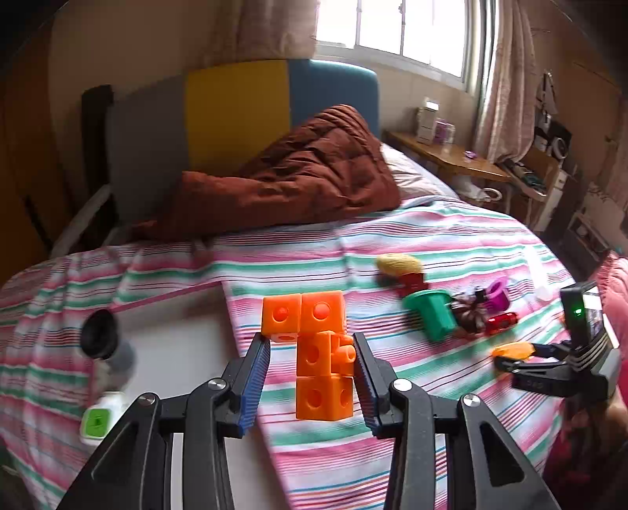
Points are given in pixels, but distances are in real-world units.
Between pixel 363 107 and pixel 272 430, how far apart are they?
1022 millimetres

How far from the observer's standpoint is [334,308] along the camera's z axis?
0.11 m

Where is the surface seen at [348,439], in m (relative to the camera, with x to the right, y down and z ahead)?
(0.036, 0.151, 0.181)

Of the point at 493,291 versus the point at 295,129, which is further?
the point at 295,129

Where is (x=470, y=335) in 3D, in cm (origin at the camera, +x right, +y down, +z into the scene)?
(21.9, 8.3, 26.9)

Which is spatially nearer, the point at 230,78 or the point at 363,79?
the point at 230,78

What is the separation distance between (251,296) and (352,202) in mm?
256

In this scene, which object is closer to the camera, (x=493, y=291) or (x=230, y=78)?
(x=493, y=291)

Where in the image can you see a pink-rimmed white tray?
(227, 309)

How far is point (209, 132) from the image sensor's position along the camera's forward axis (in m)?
0.70

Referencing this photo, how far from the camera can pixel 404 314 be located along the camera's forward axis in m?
0.29

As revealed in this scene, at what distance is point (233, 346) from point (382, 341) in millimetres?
167

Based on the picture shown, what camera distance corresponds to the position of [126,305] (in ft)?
0.79

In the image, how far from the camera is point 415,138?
1.02m

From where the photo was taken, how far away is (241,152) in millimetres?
769

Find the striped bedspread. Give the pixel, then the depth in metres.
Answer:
[451,243], 0.408 metres

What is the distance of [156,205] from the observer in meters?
0.80

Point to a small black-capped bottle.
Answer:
(104, 337)

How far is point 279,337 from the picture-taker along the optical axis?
0.11m

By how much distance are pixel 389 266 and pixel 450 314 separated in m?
0.11
